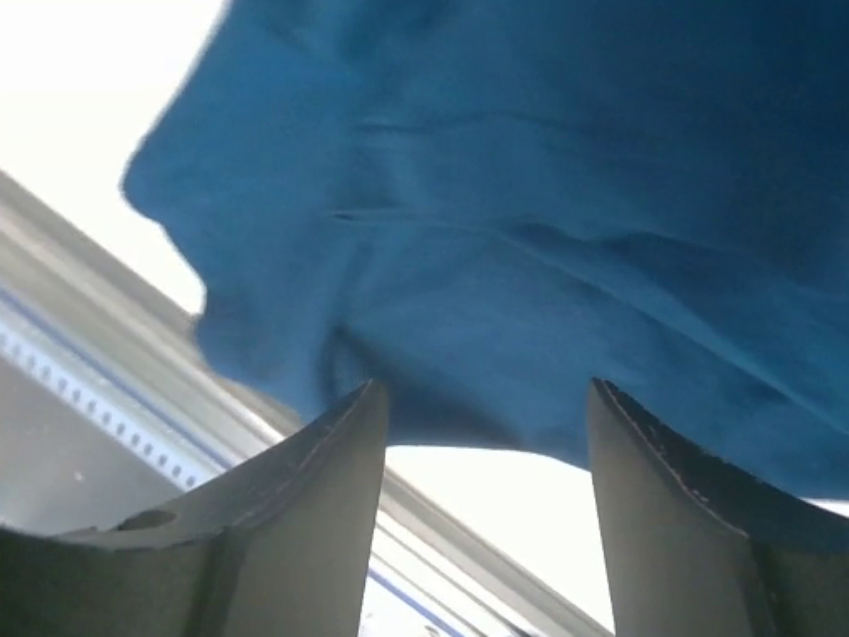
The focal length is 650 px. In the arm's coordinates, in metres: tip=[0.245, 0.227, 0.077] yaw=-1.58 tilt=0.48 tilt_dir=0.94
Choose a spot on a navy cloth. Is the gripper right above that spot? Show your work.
Navy cloth: at (482, 167)
Spot straight below the gripper: (565, 280)
Error right in the image ≈ -0.020 m
Error up in the image ≈ 0.037 m
Image right, in the arm's axes = (cos(yaw), sin(yaw)) = (cos(-1.58), sin(-1.58)) = (-0.009, -1.000)
Image up, in the arm's axes = (-sin(yaw), cos(yaw)) = (1.000, -0.009)
Move = error right × image right + error up × image up = -0.020 × (-0.009, -1.000) + 0.037 × (1.000, -0.009) = (0.037, 0.020) m
Goal = tip + move = (0.245, 0.227) + (0.037, 0.020) = (0.282, 0.247) m
Length of the move = √(0.037² + 0.020²) = 0.042 m
Lined up (within 0.02 m)? 0.042 ≥ 0.02, so no
